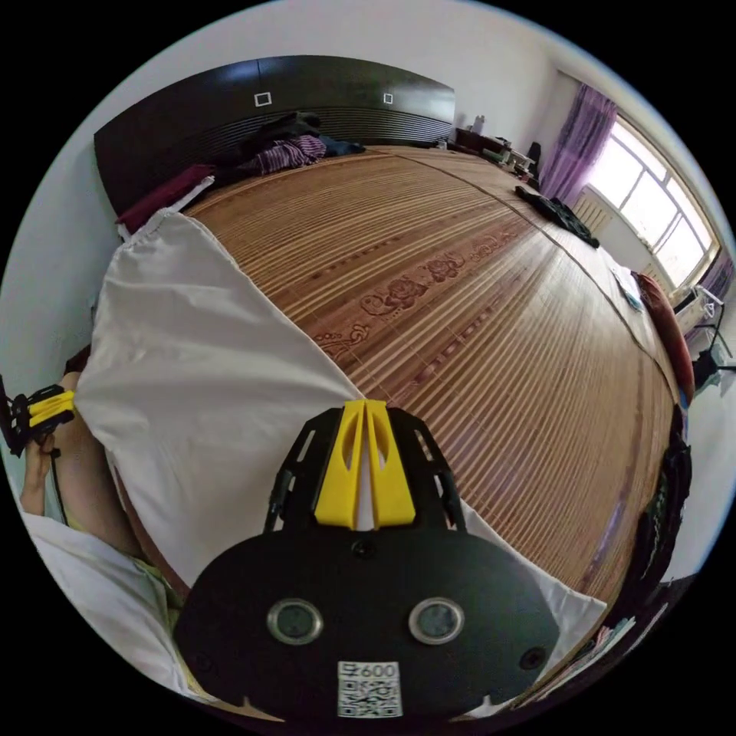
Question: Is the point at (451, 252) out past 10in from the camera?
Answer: Yes.

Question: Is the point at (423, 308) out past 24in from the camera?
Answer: No.

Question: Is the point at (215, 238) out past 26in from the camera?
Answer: No.

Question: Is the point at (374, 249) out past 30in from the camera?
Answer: No.

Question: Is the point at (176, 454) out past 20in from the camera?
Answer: No.

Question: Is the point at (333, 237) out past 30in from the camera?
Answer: No.

